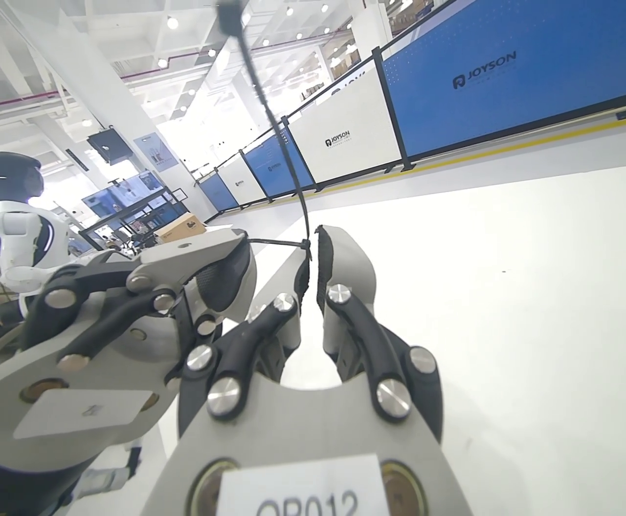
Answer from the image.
what is distance of point <456, 389> to the camera
I need it in m. Answer in JSON.
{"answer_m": 0.18}
Need depth of point <314, 133> from the camera. I need it in m. Answer in JSON.
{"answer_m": 2.57}
What's the camera depth reading for point <113, 121> in m? Answer in JSON.
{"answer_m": 3.43}
In this picture, how far from the camera is point <228, 144> in m? Answer in JSON.
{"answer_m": 6.13}
Camera-to-point <366, 236> range in m? Answer in JSON.
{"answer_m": 0.45}
Work out which of point <238, 115> and point <101, 183> is closer to the camera. Answer in JSON.
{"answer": "point <101, 183>"}
